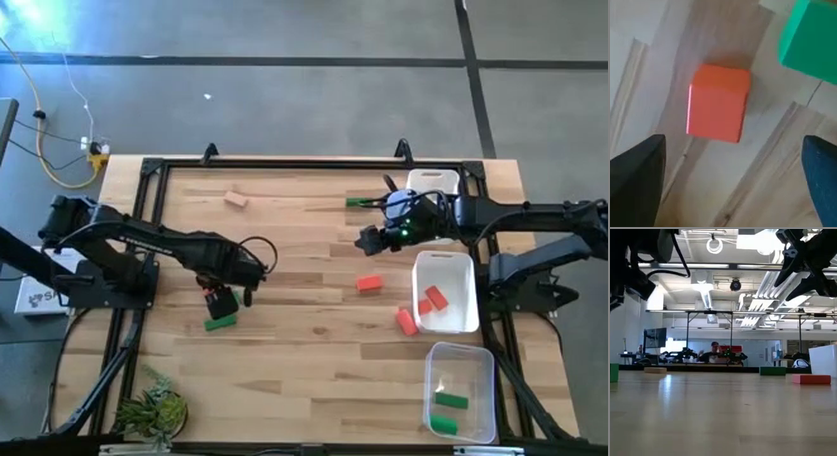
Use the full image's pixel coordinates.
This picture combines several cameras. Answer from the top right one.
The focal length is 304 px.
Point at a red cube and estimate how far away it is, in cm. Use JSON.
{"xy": [717, 102], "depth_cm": 15.9}
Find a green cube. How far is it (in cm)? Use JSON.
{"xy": [823, 37], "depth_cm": 13.1}
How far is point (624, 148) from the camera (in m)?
0.22
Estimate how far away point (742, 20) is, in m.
0.16
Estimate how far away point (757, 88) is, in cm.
18.0
